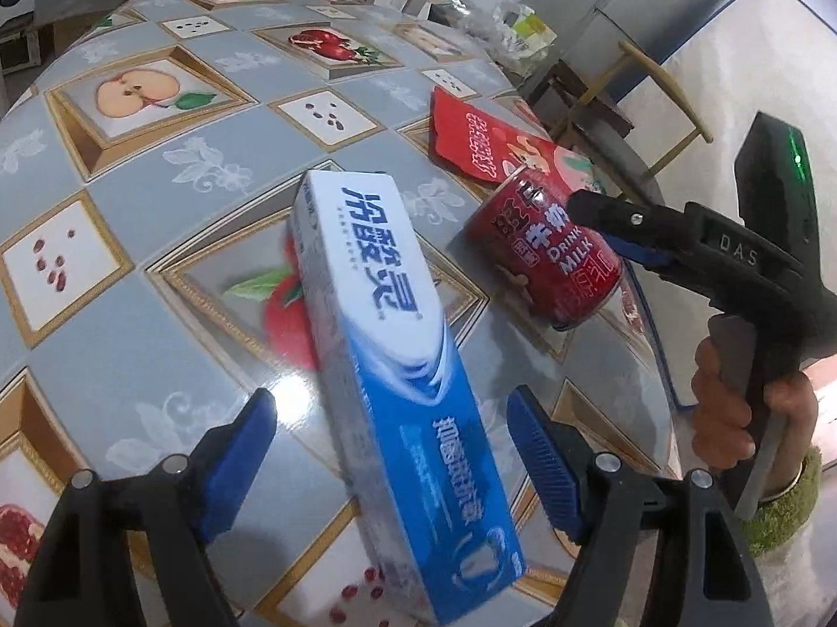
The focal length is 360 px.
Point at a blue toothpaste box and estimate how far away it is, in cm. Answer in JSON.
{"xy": [420, 464], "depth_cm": 11.5}
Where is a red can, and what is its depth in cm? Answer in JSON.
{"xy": [566, 270], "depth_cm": 18.1}
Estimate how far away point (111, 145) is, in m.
0.150
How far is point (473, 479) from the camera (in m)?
0.119
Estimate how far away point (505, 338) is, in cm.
20.6
